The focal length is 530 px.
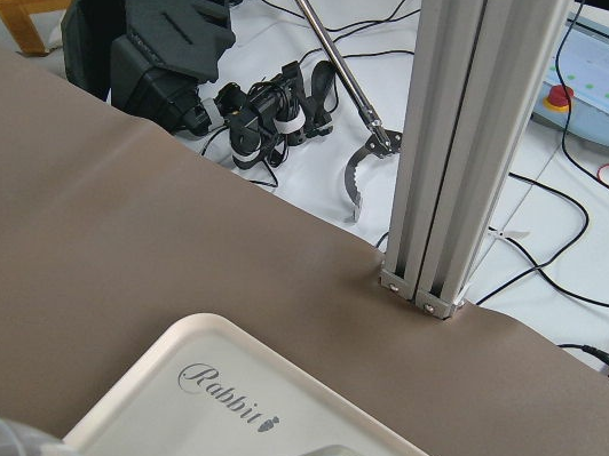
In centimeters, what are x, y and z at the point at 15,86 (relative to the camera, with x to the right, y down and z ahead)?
(-37.2, -18.3, 67.4)

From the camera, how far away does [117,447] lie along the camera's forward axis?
383 millimetres

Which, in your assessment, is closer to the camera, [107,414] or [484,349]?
[107,414]

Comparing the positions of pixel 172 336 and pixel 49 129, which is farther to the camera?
pixel 49 129

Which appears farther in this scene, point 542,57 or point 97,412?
point 97,412

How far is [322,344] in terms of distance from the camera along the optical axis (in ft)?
1.408

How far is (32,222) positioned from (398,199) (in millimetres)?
374

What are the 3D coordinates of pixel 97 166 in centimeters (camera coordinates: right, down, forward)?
(-22.6, -6.8, 57.4)

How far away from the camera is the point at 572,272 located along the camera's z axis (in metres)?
0.589

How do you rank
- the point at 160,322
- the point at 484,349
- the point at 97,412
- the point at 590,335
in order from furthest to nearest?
the point at 590,335
the point at 160,322
the point at 484,349
the point at 97,412

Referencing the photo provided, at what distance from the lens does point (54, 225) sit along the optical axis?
0.524 meters

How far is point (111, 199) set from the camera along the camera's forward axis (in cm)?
54.2

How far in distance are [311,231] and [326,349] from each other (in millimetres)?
122

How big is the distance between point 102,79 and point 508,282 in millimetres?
594

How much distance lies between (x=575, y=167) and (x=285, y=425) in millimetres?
516

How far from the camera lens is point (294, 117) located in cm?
64.5

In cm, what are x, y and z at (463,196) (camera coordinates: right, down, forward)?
(10.0, -2.0, 33.8)

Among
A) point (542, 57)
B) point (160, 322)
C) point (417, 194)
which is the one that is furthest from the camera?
point (160, 322)

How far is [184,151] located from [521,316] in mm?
400

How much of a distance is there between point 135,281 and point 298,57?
526 millimetres

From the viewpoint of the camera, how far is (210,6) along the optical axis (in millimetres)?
752

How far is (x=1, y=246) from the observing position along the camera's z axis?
510 millimetres

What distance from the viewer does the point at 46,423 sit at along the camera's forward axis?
1.304 feet
